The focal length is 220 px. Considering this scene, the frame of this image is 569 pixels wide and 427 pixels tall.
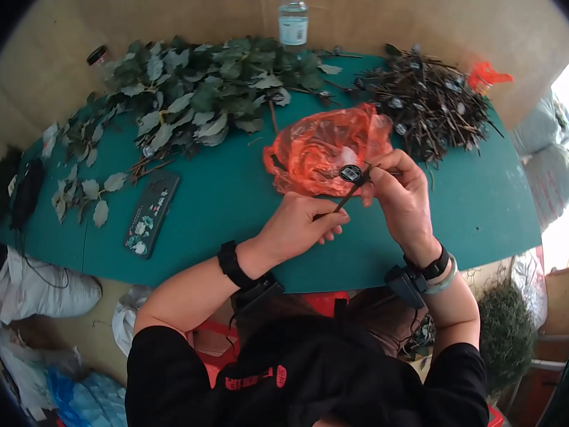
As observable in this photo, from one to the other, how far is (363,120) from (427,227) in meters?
0.228

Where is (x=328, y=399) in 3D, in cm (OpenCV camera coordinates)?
(4.3, 19.0, 15.9)

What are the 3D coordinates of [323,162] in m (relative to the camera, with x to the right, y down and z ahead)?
(0.065, -0.086, 0.356)

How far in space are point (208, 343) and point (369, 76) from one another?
1.261 meters

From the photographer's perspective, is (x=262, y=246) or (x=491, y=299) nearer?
(x=262, y=246)

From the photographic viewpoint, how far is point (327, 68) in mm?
444

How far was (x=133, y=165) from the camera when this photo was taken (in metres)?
0.380

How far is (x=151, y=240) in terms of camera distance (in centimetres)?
32.6

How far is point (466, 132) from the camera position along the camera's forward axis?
0.330 m

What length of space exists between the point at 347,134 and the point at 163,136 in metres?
0.331

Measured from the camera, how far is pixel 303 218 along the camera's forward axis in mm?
256

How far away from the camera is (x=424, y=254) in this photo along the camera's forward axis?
0.224 meters

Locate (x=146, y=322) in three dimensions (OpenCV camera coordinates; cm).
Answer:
(-19.6, 15.1, 23.3)

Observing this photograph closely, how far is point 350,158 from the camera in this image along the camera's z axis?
354mm

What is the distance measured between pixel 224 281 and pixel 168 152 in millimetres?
286

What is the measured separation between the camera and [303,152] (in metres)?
0.362

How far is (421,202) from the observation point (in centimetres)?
20.8

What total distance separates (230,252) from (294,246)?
8.4 cm

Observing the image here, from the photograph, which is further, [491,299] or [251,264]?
[491,299]

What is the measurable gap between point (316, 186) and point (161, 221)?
269mm
